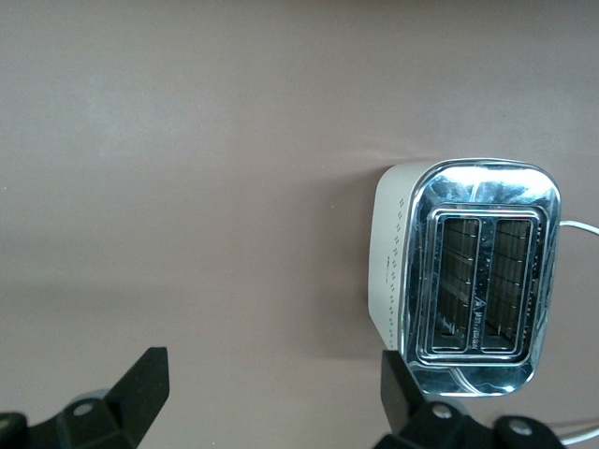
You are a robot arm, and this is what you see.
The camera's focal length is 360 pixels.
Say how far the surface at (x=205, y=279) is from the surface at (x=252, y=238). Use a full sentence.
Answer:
The 3D distance between the surface at (x=205, y=279) and the surface at (x=252, y=238) comes to 9.4 centimetres.
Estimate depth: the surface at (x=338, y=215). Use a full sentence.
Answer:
Looking through the camera, the surface at (x=338, y=215) is about 52.5 centimetres away.
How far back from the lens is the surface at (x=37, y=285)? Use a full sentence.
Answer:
The surface at (x=37, y=285) lies at roughly 53.2 centimetres from the camera.
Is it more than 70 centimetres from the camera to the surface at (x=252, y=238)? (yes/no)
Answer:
No.
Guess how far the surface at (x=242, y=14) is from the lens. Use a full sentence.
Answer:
Measured from the camera, the surface at (x=242, y=14) is 48.1 centimetres away.
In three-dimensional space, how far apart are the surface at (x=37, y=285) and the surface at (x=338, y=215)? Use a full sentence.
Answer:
From the surface at (x=37, y=285) to the surface at (x=338, y=215) it is 45.6 centimetres.
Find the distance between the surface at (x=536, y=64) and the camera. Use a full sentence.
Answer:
The picture puts the surface at (x=536, y=64) at a depth of 49.9 centimetres.
